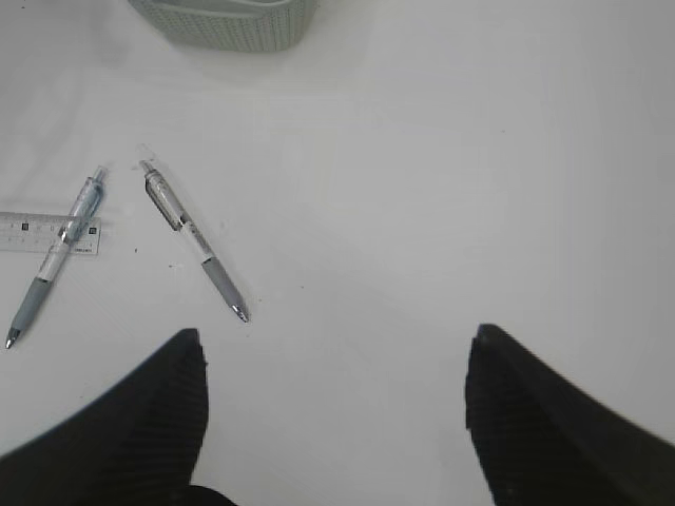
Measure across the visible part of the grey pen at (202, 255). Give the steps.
Real span ≈ 15.1 cm
Endpoints: (140, 162), (247, 322)
Span in pixels = √((247 − 140)² + (322 − 162)²) = 192 px
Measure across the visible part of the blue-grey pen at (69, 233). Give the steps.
Real span ≈ 15.0 cm
Endpoints: (6, 348), (105, 170)
Span in pixels = √((105 − 6)² + (348 − 170)²) = 204 px
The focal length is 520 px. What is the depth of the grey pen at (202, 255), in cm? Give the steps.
Depth = focal length × real span ÷ span in pixels = 520 × 15.1 ÷ 192 = 40.9 cm
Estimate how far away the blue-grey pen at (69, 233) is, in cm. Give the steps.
Depth = focal length × real span ÷ span in pixels = 520 × 15.0 ÷ 204 = 38.2 cm
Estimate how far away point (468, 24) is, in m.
0.435
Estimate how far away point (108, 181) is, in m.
0.409
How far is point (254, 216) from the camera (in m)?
0.409
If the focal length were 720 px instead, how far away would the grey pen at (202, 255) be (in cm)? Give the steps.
Depth = focal length × real span ÷ span in pixels = 720 × 15.1 ÷ 192 = 56.6 cm
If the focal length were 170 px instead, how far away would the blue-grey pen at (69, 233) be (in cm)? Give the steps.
Depth = focal length × real span ÷ span in pixels = 170 × 15.0 ÷ 204 = 12.5 cm
